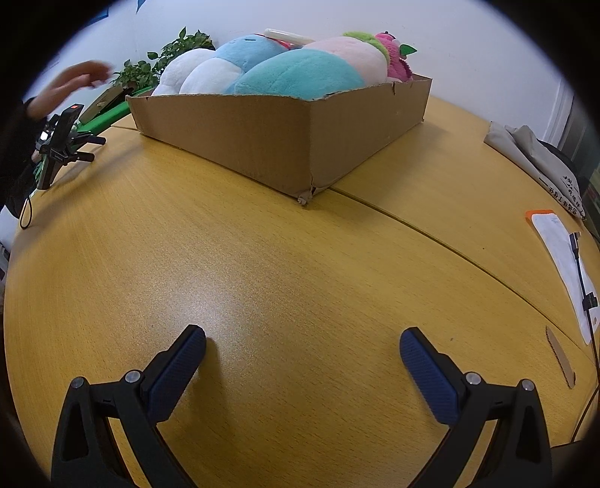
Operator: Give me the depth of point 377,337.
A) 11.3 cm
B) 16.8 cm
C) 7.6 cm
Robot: A
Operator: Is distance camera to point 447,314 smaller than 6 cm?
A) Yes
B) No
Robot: B
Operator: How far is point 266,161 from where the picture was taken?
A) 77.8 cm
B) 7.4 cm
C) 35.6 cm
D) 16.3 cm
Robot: D
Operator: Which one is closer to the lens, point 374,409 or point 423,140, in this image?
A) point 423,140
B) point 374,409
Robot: B
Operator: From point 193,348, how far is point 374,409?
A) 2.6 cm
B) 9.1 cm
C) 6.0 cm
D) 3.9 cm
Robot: B
